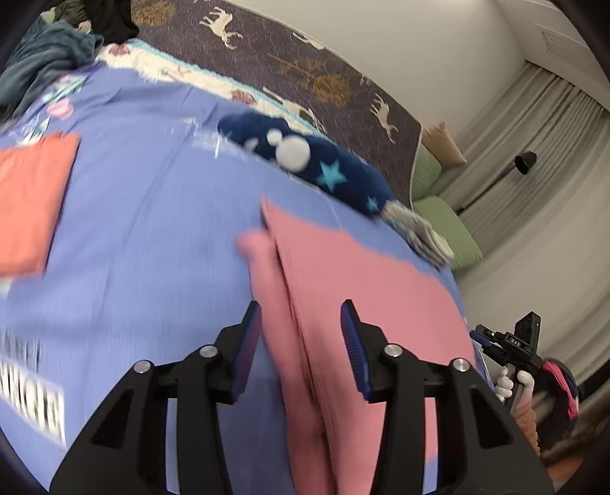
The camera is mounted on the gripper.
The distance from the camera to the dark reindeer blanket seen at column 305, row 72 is 86.3 cm.
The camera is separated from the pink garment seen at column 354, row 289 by 23.7 cm.
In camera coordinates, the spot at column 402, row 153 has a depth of 121.1 cm.
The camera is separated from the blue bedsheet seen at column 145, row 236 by 15.8 cm.
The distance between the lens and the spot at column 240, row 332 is 9.4 cm.
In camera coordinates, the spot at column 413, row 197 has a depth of 143.1 cm.
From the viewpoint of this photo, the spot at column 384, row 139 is 113.5 cm away.
